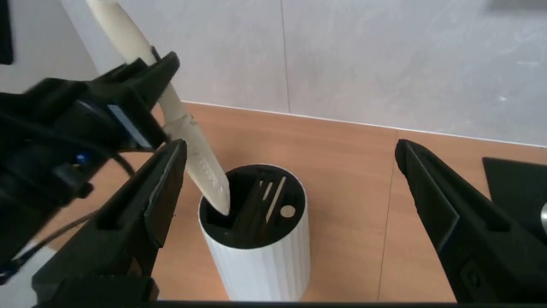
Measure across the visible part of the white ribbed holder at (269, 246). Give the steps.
Real size ~ 13.2 cm
Opposite edges: (217, 267), (308, 231)
Apparent size = sqrt((308 - 217)**2 + (267 - 231)**2) = 98 px
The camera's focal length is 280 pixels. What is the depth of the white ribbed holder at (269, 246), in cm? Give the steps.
Depth = focal length * real size / apparent size = 280 * 13.2 / 98 = 37.7 cm
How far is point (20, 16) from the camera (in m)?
0.834
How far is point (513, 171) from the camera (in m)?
0.610
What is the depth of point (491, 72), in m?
0.625
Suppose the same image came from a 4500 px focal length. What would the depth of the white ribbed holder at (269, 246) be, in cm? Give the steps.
Depth = focal length * real size / apparent size = 4500 * 13.2 / 98 = 606.1 cm
